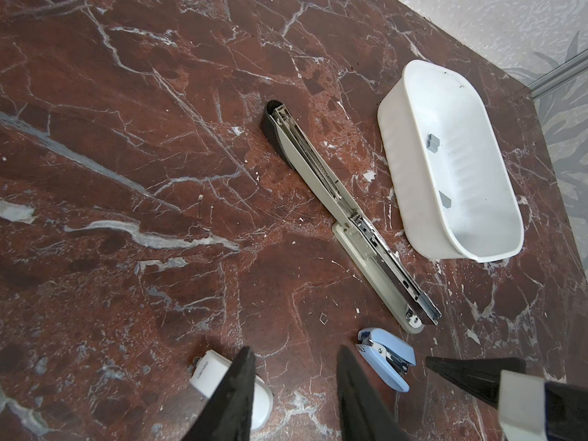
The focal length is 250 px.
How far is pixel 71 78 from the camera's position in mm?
207

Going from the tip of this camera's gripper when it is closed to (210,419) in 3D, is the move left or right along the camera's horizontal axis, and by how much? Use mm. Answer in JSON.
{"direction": "left", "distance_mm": 21}

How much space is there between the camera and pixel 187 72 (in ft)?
0.83

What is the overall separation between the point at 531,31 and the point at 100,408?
0.93 meters

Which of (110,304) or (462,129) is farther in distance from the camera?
(462,129)

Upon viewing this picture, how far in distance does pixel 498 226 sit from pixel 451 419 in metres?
0.23

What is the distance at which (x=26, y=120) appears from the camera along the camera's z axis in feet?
0.62

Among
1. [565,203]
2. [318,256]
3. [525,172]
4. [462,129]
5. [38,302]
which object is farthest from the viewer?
[565,203]

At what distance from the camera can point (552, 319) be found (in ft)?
1.38

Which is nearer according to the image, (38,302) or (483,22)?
(38,302)

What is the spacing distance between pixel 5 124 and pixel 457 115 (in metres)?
0.51

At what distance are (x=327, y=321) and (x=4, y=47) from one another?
344 millimetres

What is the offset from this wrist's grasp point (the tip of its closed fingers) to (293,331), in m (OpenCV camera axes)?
(-0.001, 0.046, 0.137)

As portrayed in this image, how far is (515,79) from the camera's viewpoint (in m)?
0.62

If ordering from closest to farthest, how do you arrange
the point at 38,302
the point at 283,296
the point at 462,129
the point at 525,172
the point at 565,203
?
the point at 38,302, the point at 283,296, the point at 462,129, the point at 525,172, the point at 565,203

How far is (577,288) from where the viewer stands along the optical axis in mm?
483

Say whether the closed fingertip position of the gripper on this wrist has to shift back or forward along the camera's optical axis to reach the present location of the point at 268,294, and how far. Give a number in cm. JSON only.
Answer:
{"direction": "forward", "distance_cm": 13.6}

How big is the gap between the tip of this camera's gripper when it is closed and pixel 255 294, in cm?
13.7

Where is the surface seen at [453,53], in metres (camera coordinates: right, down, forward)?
(0.332, -0.324, 0.511)

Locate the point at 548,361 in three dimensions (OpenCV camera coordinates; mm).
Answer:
(397, 206, 385)

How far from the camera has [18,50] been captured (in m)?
0.20

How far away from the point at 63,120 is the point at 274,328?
236mm

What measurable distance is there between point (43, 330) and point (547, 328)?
63.9 cm

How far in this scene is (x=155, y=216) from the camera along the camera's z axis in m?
0.21

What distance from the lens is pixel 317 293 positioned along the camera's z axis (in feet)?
0.82

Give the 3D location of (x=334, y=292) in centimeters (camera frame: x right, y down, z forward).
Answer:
(4.3, 7.0, 26.0)

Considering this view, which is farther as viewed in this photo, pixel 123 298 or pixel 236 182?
pixel 236 182
